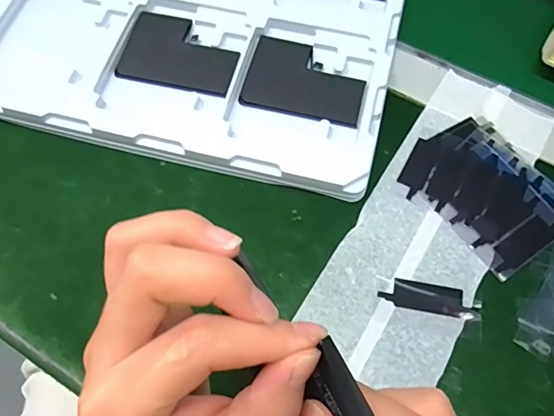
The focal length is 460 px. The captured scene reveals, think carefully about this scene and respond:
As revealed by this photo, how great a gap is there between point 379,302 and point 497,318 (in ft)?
0.240

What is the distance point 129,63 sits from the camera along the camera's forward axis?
36.0 cm

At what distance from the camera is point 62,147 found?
327 mm

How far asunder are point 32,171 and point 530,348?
0.347 metres

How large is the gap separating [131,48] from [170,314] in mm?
289

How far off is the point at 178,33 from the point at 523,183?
0.938 feet

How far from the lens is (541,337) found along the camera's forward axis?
283mm

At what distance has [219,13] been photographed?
14.87 inches

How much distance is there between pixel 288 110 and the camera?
13.81 inches

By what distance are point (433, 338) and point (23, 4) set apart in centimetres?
41.3

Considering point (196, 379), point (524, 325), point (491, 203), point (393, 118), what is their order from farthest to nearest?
1. point (393, 118)
2. point (491, 203)
3. point (524, 325)
4. point (196, 379)

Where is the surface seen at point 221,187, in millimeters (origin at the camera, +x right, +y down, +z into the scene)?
(-39, -15, 328)

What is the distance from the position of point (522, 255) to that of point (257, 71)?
22.9 cm

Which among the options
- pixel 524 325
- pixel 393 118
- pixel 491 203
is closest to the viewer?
pixel 524 325

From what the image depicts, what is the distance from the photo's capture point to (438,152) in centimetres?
34.0

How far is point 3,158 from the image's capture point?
33.2 centimetres

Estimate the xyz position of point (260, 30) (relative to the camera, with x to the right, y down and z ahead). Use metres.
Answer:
(-0.013, -0.141, 0.367)

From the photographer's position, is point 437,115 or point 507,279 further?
point 437,115

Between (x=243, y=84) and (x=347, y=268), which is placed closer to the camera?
(x=347, y=268)

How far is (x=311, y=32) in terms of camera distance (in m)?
0.371

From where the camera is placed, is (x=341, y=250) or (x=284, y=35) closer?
(x=341, y=250)

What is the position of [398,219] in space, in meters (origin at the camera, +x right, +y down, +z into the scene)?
(0.084, 0.008, 0.319)

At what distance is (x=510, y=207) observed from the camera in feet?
1.046
